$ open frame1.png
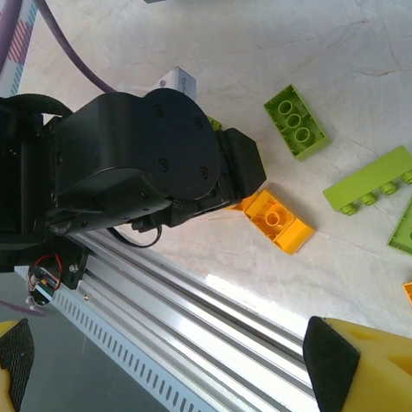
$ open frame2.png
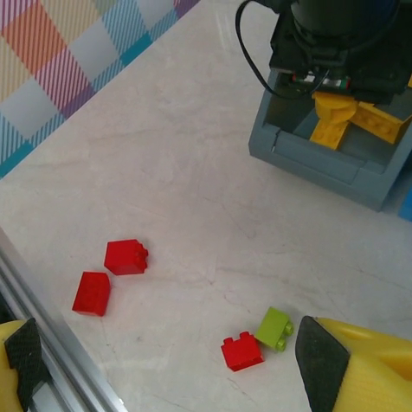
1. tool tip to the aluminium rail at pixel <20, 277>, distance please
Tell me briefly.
Something like 43.3 cm.
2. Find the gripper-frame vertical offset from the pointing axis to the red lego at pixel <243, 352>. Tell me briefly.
17.2 cm down.
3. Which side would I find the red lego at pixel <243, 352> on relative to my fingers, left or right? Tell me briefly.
Pretty sure it's right.
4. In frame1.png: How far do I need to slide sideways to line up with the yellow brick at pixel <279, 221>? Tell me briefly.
Estimate: 10.3 cm right.
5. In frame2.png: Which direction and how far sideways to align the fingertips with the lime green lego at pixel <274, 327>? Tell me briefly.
9.7 cm right.
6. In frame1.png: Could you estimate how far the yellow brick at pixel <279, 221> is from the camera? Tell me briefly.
That's 30.6 cm.
